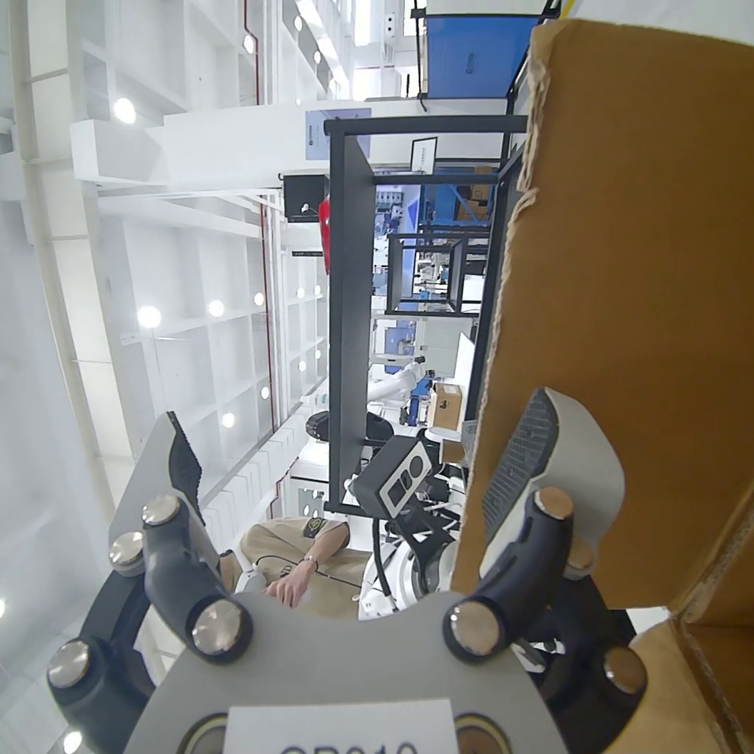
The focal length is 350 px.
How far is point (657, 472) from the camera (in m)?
0.12
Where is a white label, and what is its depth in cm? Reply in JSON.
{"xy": [391, 726], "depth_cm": 4.9}
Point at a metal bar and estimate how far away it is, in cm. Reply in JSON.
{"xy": [413, 124], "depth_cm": 55.4}
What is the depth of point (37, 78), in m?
2.60
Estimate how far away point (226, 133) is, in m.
3.35
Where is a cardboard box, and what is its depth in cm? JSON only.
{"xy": [680, 250], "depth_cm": 11.1}
